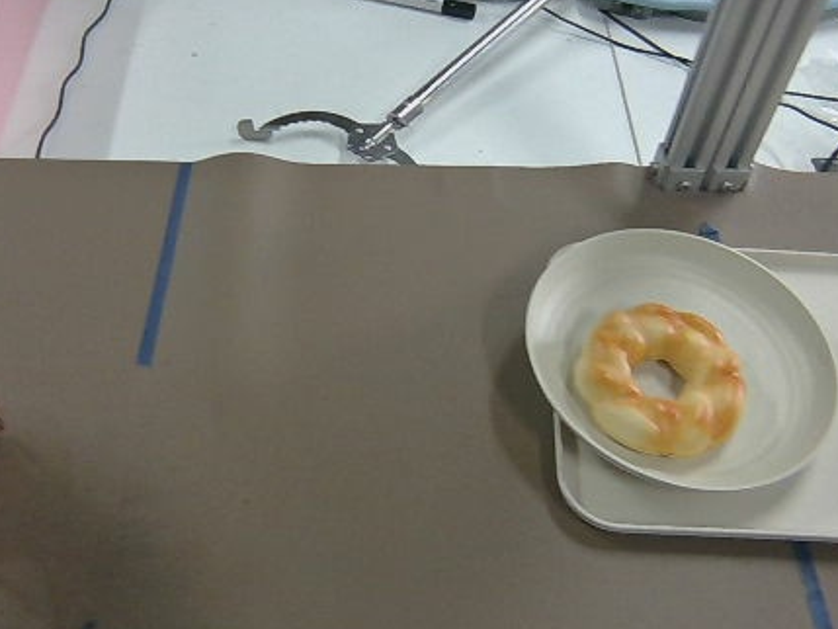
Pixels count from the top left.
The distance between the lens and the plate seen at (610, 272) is 62cm.
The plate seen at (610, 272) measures 19cm across.
